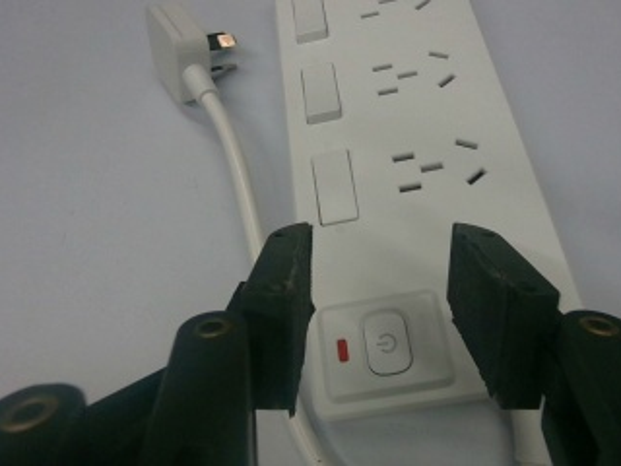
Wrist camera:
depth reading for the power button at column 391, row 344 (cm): 12.5
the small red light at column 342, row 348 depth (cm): 12.8
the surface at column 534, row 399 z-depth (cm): 7.3
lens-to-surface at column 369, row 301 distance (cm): 13.2
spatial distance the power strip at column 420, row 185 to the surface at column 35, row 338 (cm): 16.8
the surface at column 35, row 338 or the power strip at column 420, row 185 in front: power strip at column 420, row 185
